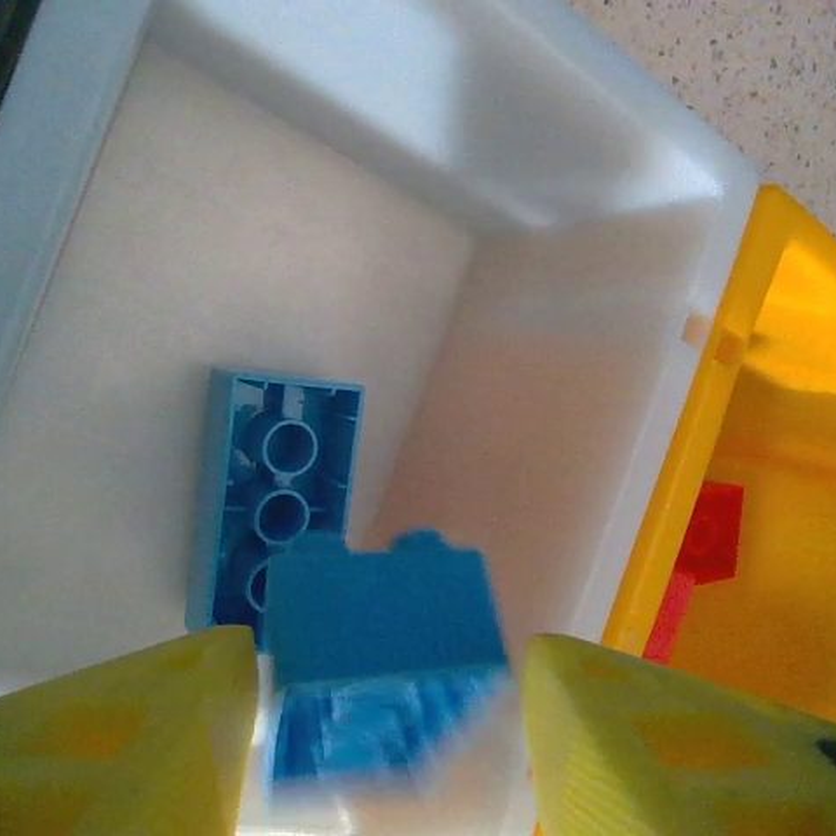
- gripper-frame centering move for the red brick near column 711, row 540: right 4.2 inches, down 2.6 inches
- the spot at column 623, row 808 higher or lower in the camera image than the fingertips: lower
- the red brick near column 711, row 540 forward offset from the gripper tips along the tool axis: 4.5 inches
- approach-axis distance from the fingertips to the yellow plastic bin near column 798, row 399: 5.2 inches
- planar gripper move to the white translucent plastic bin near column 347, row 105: left 0.4 inches, up 2.6 inches
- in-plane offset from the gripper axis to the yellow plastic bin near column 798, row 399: right 5.2 inches, down 0.8 inches
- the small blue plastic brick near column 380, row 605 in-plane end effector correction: left 0.0 inches, up 0.2 inches
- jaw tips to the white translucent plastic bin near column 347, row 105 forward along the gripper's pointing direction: 4.1 inches
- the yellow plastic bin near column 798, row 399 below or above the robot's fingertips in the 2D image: above
